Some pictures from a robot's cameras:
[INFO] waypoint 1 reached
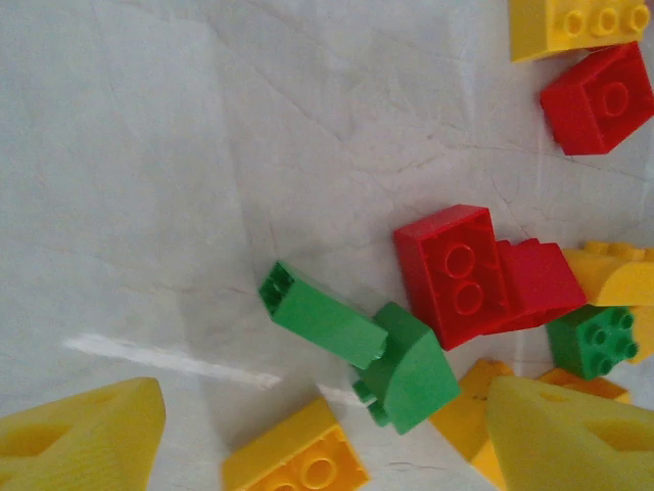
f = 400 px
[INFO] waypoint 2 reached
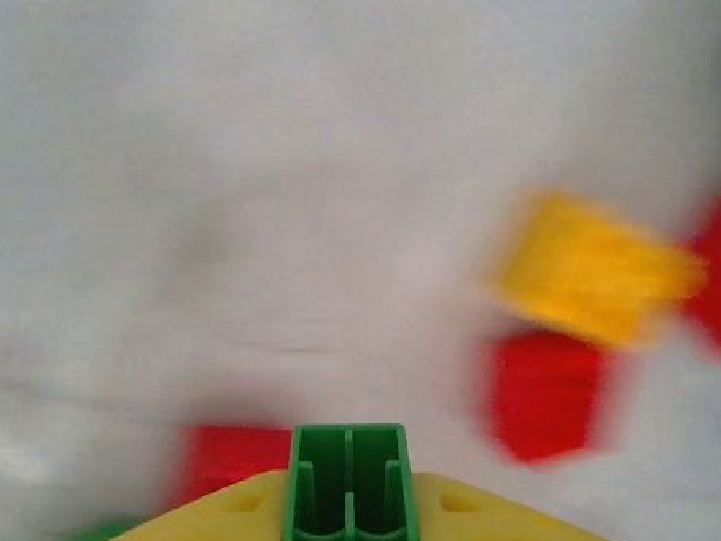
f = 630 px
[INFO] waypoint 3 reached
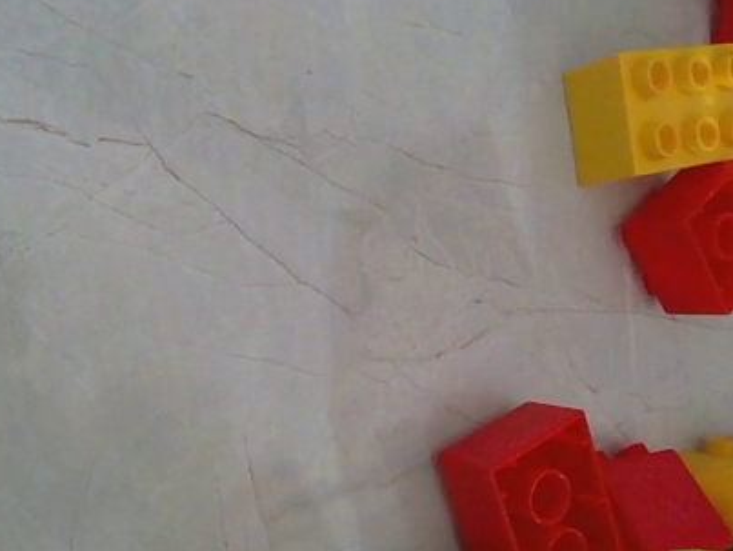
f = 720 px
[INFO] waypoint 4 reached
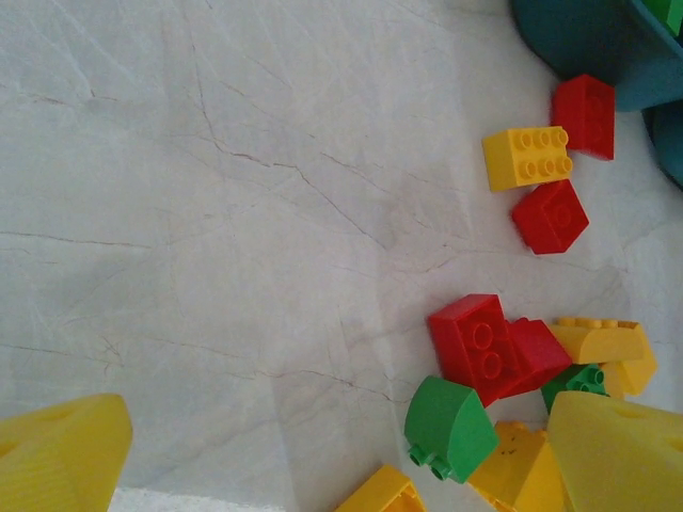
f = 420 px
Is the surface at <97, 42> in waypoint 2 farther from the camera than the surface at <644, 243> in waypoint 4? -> No
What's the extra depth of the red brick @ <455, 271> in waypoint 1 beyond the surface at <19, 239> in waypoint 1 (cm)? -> About 2.6 cm
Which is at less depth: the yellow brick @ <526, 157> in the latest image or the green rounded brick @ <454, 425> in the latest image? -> The green rounded brick
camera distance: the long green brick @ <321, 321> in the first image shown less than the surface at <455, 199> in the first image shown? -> Yes
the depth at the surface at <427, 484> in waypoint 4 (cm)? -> About 21.2 cm
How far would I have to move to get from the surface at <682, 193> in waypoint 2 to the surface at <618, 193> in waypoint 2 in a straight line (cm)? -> About 2.7 cm
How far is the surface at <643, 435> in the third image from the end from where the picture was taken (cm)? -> About 23.4 cm
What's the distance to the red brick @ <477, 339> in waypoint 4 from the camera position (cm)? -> About 21.0 cm
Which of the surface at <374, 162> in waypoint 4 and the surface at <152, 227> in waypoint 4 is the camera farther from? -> The surface at <374, 162> in waypoint 4
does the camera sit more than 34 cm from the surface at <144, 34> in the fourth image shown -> No
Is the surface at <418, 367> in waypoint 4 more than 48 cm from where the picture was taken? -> No
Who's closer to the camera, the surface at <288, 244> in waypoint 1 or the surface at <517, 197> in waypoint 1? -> The surface at <288, 244> in waypoint 1
